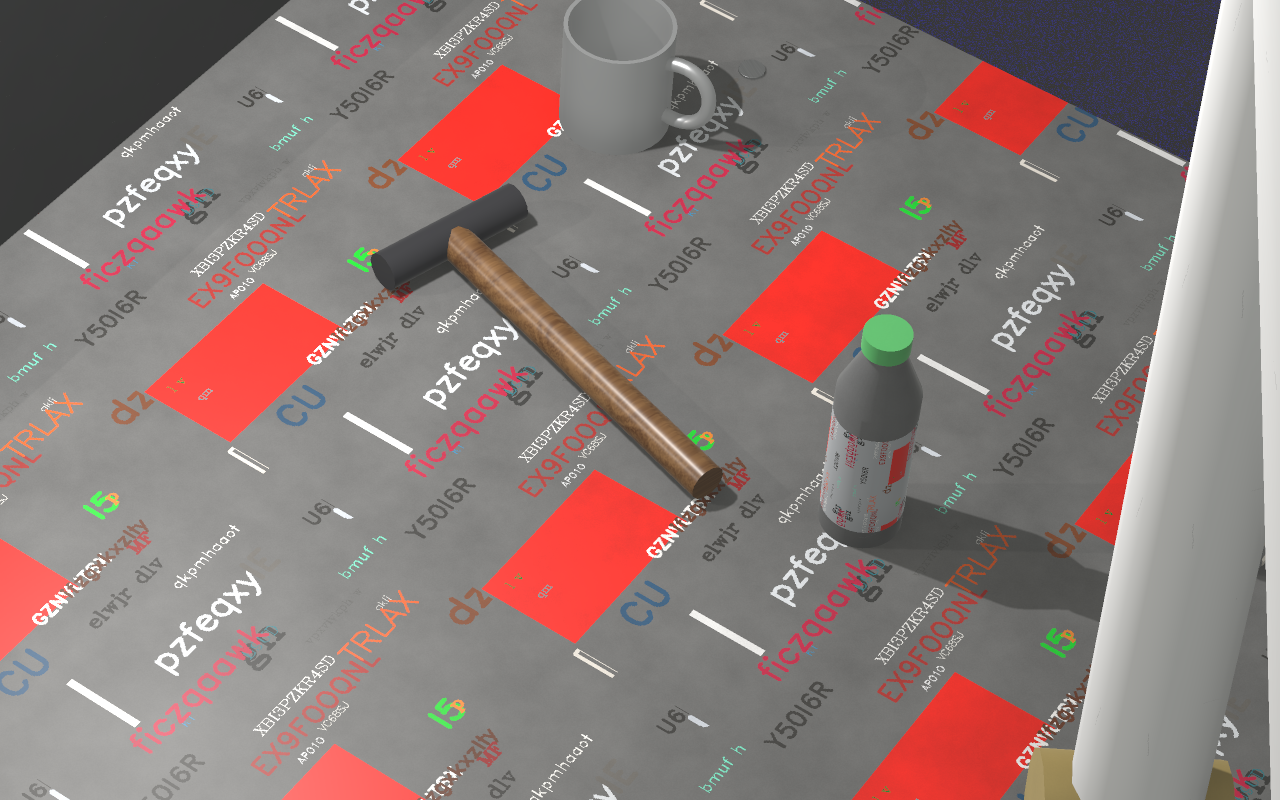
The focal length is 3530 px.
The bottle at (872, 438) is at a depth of 211 cm.
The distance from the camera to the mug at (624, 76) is 236 cm.
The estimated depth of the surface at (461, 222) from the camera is 232 cm.
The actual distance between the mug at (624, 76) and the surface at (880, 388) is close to 37 cm.
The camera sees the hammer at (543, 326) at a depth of 227 cm.
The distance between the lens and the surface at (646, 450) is 222 cm.
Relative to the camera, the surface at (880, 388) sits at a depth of 209 cm.
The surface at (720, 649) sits 213 cm from the camera.
